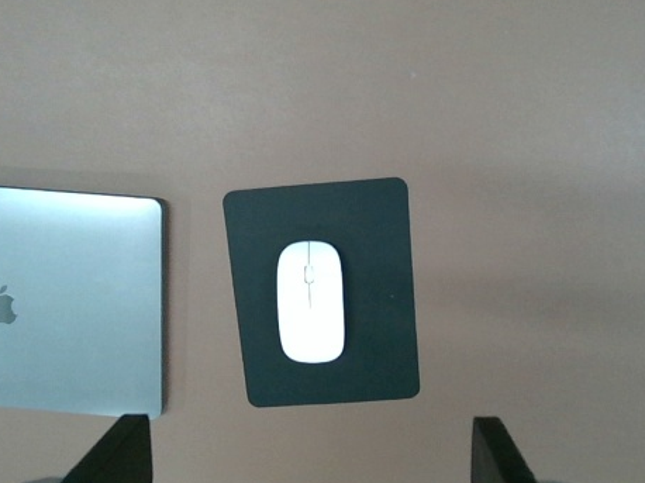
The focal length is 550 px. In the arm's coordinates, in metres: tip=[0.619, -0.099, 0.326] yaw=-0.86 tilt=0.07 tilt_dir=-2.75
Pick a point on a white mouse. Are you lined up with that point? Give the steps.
White mouse: at (307, 278)
Going straight down, the gripper lands at: (341, 251)
Gap right in the picture ≈ -0.030 m
Gap up in the picture ≈ -0.020 m
Picture right, in the arm's axes = (cos(yaw), sin(yaw)) = (cos(-0.86), sin(-0.86)) = (0.652, -0.758)
Picture up, in the arm's axes = (-sin(yaw), cos(yaw)) = (0.758, 0.652)
Move = gap right * picture right + gap up * picture up = -0.030 * (0.652, -0.758) + (-0.020) * (0.758, 0.652) = (-0.035, 0.010) m
New position = tip + move = (0.619, -0.099) + (-0.035, 0.010) = (0.584, -0.089) m
Length of the move = sqrt((-0.035)^2 + 0.010^2) = 0.036 m
Lined up (within 0.02 m)? 0.036 >= 0.02, so no
